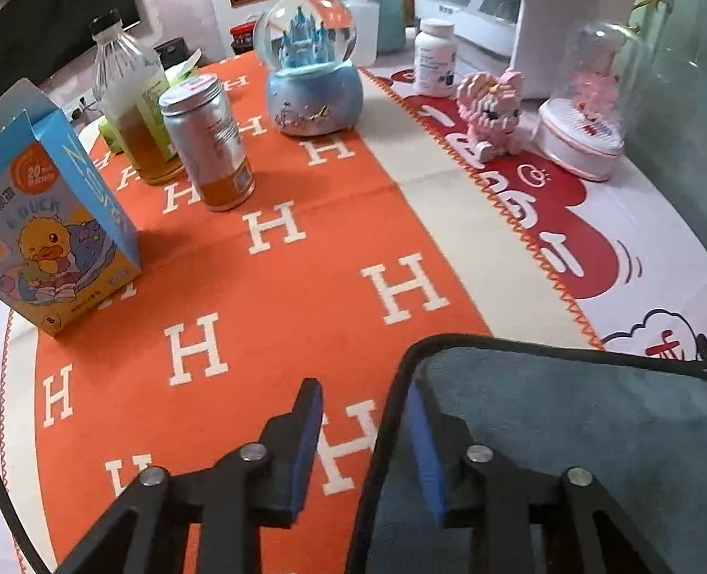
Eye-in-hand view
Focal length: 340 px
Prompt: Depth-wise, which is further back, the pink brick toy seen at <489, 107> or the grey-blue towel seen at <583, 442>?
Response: the pink brick toy

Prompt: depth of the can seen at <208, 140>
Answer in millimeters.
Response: 220 mm

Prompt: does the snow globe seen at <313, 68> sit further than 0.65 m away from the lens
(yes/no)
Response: no

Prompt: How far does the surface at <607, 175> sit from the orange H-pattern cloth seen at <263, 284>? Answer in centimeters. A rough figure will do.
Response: 36 cm

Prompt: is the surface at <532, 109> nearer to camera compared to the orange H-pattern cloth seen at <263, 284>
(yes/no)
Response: no

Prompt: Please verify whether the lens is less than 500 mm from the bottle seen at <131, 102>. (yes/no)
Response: yes

